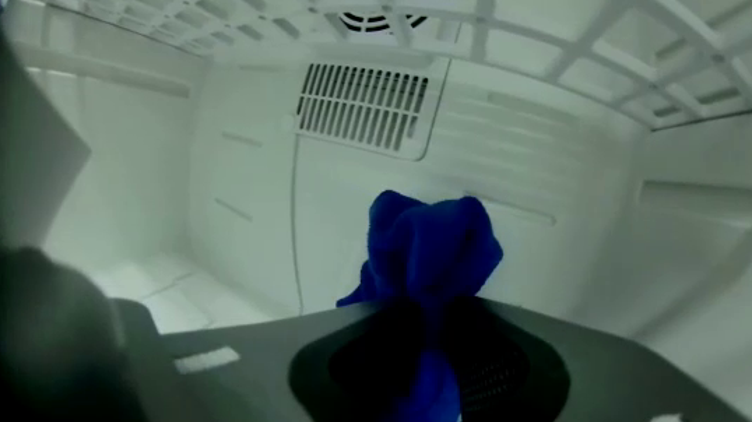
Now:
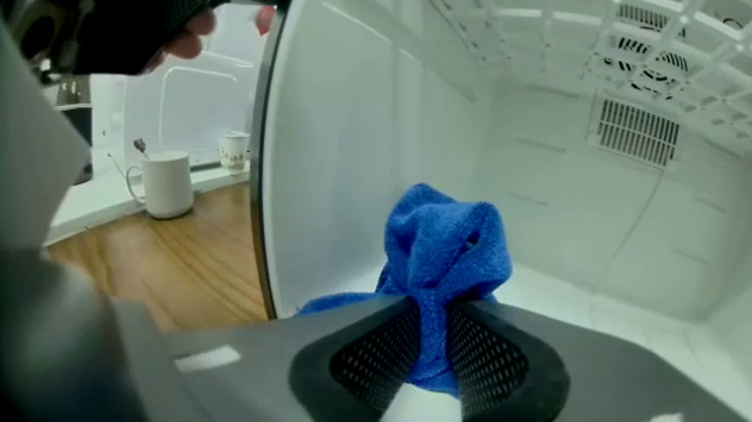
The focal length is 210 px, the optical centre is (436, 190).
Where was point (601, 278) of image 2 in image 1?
hidden
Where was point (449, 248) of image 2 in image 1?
moved
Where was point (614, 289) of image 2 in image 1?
hidden
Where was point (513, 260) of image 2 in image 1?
[237, 289]
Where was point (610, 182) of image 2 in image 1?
[311, 183]
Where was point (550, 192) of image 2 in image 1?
[250, 201]
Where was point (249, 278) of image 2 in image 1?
out of view
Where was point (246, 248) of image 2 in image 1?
out of view
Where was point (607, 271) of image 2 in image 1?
hidden
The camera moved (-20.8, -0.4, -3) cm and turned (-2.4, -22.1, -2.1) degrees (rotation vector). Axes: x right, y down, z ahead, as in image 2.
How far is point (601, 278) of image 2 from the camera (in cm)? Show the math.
Match in image 1: hidden, so can't triangulate
Depth by eye ~ 18.9 cm
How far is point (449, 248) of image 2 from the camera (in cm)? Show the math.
Match in image 1: it moved, so can't triangulate
Depth by eye ~ 9.5 cm
